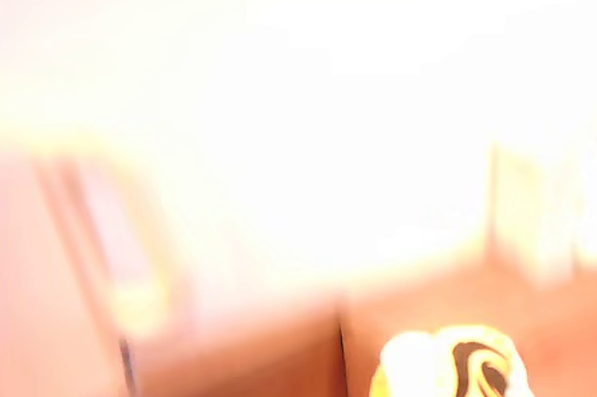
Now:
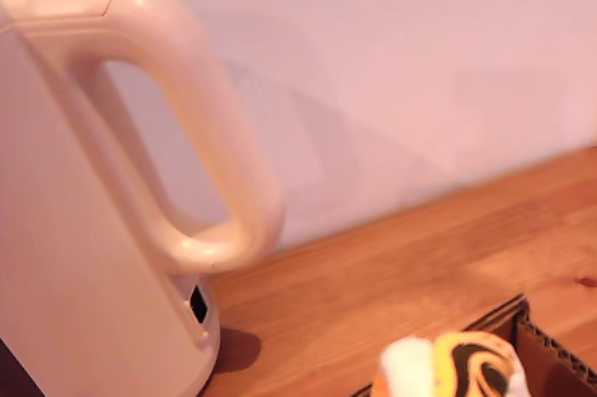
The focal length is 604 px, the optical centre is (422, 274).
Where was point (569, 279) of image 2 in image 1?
out of view
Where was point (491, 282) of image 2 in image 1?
out of view
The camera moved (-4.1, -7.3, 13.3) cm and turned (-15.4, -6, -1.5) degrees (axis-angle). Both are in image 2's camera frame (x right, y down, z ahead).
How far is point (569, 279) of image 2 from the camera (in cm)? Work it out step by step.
In image 1: out of view, so can't triangulate
Estimated depth ~ 45.6 cm
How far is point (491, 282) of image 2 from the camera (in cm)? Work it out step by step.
In image 1: out of view, so can't triangulate
Estimated depth ~ 46.0 cm
